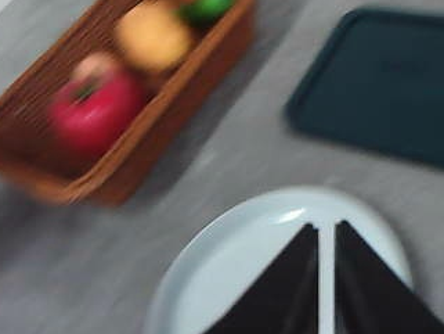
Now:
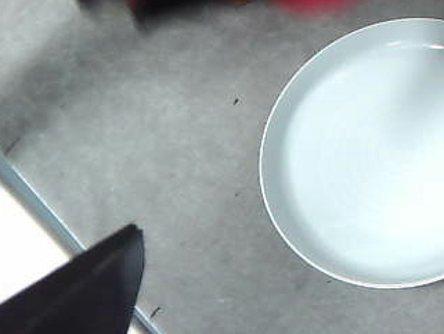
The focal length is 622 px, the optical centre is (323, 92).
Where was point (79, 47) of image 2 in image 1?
out of view
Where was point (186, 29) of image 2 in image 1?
[62, 240]
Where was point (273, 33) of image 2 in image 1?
[151, 228]
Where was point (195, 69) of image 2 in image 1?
[74, 278]
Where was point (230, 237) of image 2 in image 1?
out of view
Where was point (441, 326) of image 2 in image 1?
out of view
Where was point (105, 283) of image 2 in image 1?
on the gripper
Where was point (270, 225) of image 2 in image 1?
out of view
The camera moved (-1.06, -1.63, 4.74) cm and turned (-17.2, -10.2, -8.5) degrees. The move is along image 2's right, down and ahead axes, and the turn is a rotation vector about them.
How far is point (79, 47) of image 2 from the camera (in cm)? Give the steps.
Same point in image 1: out of view, so can't triangulate
Depth ≈ 57.0 cm
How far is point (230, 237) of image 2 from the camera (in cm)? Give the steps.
Same point in image 1: out of view, so can't triangulate
Depth ≈ 42.1 cm
